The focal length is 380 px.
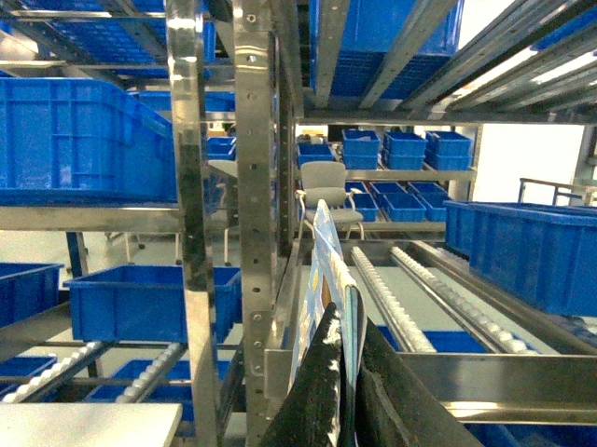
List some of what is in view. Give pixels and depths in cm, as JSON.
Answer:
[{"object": "roller tracks", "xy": [431, 281], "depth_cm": 97.1}]

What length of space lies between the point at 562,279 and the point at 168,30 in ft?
2.35

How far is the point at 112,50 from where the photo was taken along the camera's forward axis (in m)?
1.04

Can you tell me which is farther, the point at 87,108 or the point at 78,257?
the point at 78,257

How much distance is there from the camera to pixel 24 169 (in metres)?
0.53

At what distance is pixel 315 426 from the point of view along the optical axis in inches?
2.41

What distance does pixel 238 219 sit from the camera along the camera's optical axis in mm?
600

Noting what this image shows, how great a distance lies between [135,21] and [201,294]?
81.5 centimetres

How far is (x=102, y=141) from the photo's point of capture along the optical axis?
54.6cm

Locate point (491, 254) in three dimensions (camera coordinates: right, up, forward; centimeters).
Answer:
(42.8, -5.6, 87.0)

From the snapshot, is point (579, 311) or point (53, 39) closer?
point (579, 311)

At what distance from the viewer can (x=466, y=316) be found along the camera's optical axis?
73.7cm

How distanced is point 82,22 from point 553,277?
1137mm

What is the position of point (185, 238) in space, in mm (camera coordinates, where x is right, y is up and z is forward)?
(-173, -11, 534)

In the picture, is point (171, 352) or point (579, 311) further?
point (171, 352)

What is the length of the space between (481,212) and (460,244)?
18.9 cm

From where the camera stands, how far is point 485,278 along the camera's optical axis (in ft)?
2.97

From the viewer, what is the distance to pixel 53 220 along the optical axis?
55.2cm
